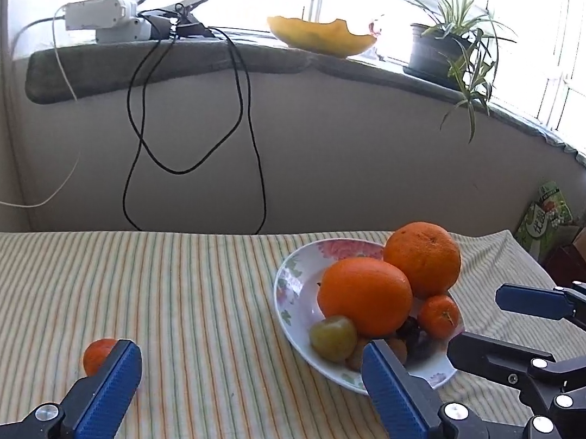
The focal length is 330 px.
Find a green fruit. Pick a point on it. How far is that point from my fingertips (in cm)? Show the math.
Where the fingertips would meet: at (250, 341), depth ≈ 13.1 cm
Green fruit: at (334, 335), depth ≈ 21.4 cm
Forward = object depth - fingertip depth = 21.4 - 13.1 = 8.3 cm
Right of the fingertips ≈ 5.6 cm
Down from the fingertips ≈ 2.0 cm
Straight-line distance = sqrt(forward^2 + right^2 + down^2) = sqrt(8.3^2 + 5.6^2 + 2.0^2) = 10.2 cm
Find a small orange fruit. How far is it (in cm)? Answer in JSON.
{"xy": [361, 288], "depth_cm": 22.8}
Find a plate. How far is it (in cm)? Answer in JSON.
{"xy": [298, 277], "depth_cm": 28.4}
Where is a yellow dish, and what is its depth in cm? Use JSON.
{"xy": [332, 39], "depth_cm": 40.1}
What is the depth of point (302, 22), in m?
0.392
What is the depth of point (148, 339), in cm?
24.4
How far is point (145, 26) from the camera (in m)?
0.387
